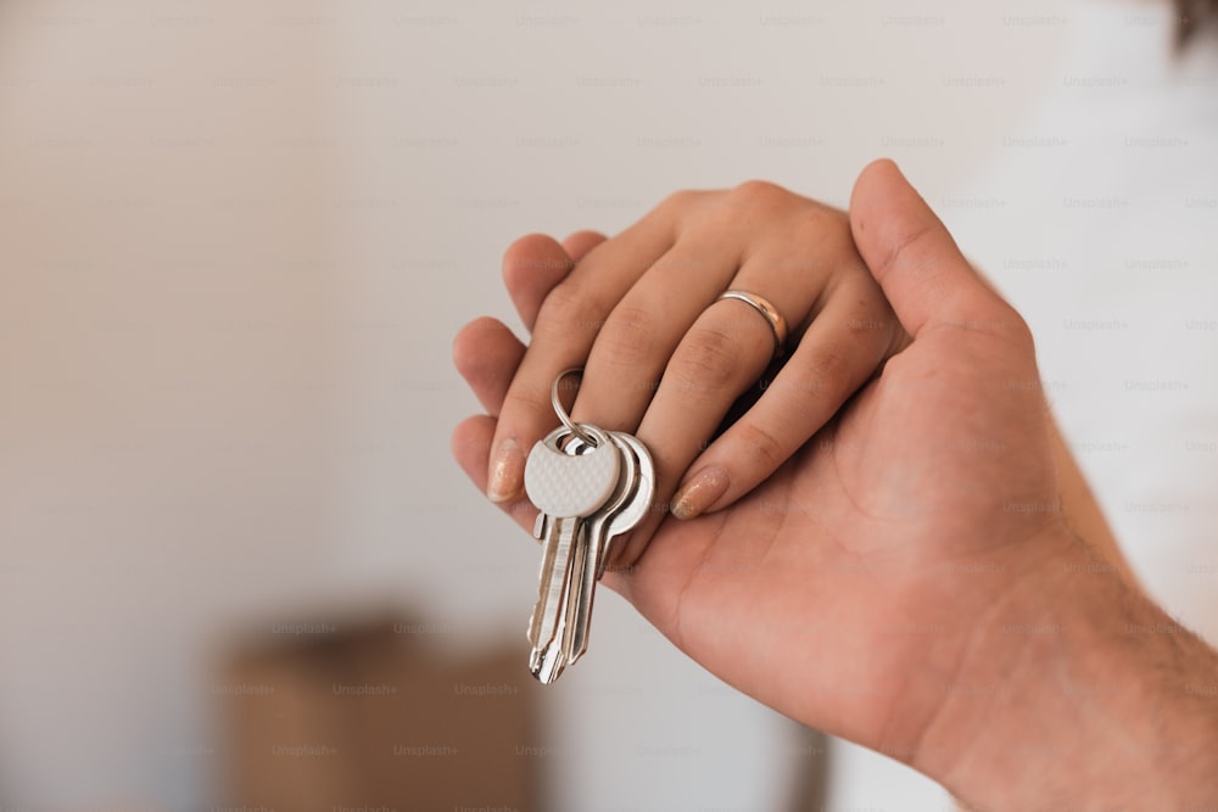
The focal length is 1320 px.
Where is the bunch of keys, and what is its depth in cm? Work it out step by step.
Position in the image: (579, 526)
Opposite edges: (549, 682), (579, 370)
Size in the image = √((579 − 549)² + (682 − 370)²) = 313 px
Actual size ≈ 7.4 cm
Depth = focal length × actual size / size in the image = 1320 × 7.4 / 313 = 31.2 cm
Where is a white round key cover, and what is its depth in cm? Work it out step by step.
Position in the image: (571, 476)
Opposite edges: (525, 483), (620, 469)
Size in the image = √((620 − 525)² + (483 − 469)²) = 96 px
Actual size ≈ 2.3 cm
Depth = focal length × actual size / size in the image = 1320 × 2.3 / 96 = 31.6 cm
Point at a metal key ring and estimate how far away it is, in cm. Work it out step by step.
Position in the image: (563, 412)
Opposite edges: (558, 374), (593, 447)
Size in the image = √((593 − 558)² + (447 − 374)²) = 81 px
Actual size ≈ 2.0 cm
Depth = focal length × actual size / size in the image = 1320 × 2.0 / 81 = 32.6 cm
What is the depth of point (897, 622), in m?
0.30
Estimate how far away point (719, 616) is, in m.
0.32
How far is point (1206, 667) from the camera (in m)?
0.31
